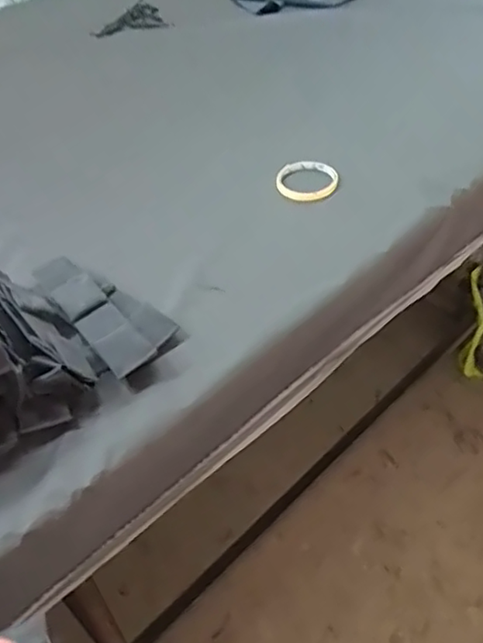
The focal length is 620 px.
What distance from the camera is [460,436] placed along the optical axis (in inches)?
61.87

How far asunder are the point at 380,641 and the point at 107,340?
934mm

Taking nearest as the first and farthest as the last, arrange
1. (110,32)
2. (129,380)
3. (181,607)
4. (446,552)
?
(129,380)
(181,607)
(446,552)
(110,32)

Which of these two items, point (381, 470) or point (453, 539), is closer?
point (453, 539)

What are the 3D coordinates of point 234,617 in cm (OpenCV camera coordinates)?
(-1.4, 60.4, 127.9)

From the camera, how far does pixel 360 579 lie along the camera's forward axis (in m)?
1.288

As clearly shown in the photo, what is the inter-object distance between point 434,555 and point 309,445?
0.474 metres

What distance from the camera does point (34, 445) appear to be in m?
0.584

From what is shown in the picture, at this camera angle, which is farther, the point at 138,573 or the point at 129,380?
the point at 138,573

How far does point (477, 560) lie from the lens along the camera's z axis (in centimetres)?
133.5

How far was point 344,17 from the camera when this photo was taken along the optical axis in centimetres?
143.6

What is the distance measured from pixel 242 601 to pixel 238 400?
2.644ft

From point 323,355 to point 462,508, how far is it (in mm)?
865

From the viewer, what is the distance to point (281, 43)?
1452 millimetres

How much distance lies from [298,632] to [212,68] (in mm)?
1276

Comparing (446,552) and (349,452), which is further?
(349,452)

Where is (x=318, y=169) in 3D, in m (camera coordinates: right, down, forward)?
(0.115, -0.228, 0.916)

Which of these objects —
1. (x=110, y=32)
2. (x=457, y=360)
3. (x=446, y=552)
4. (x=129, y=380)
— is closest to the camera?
(x=129, y=380)

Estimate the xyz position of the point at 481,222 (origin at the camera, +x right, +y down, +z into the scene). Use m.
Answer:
(0.355, -0.147, 0.905)

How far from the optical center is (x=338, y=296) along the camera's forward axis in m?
0.715

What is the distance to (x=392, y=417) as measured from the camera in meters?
1.650

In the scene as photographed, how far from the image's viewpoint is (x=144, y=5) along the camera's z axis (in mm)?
1432

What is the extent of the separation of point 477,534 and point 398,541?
182 millimetres
